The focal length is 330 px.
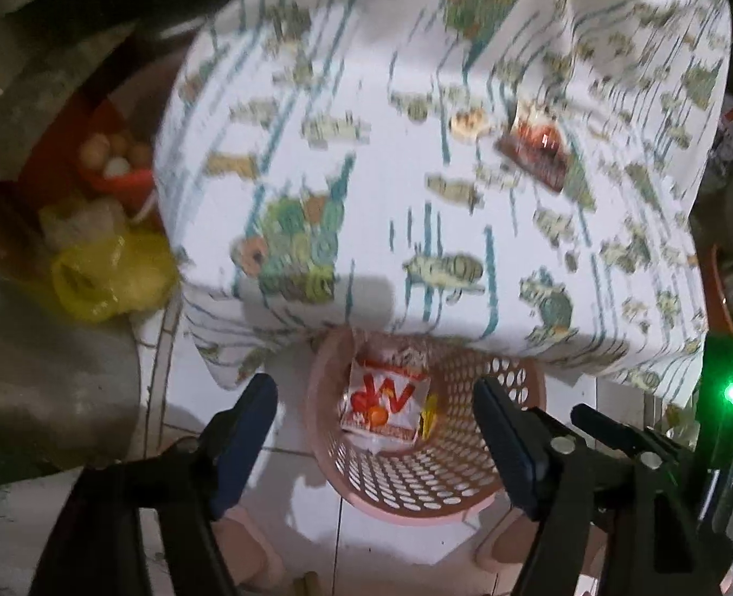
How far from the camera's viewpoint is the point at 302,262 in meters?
0.190

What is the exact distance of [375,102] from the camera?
9.61 inches

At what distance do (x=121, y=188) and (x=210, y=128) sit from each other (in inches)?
6.92

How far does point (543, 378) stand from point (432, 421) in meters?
0.216

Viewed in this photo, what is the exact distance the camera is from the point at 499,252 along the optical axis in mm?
214

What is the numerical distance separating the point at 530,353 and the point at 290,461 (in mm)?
386

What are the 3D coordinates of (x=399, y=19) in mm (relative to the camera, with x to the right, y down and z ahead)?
(28, -250, 221)

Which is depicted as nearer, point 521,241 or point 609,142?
point 521,241

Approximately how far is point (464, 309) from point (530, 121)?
21.3 cm

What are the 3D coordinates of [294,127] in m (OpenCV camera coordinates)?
(-0.055, -0.127, 0.222)

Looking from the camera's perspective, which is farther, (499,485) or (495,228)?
(499,485)

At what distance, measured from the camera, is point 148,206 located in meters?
0.322

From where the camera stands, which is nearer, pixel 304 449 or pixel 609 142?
pixel 609 142

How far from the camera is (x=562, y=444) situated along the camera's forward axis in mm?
69

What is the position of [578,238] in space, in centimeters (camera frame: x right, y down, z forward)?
(17.6, -4.8, 23.3)

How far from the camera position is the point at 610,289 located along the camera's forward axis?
0.223 meters

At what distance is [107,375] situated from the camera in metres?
0.344

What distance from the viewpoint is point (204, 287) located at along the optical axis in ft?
0.593

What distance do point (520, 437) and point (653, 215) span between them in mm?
384

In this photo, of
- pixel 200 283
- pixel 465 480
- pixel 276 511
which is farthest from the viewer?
pixel 276 511

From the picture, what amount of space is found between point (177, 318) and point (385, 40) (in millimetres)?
478

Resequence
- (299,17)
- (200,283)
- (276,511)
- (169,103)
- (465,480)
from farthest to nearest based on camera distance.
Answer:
(276,511) → (465,480) → (169,103) → (299,17) → (200,283)

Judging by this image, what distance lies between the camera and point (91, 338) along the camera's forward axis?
32.3cm
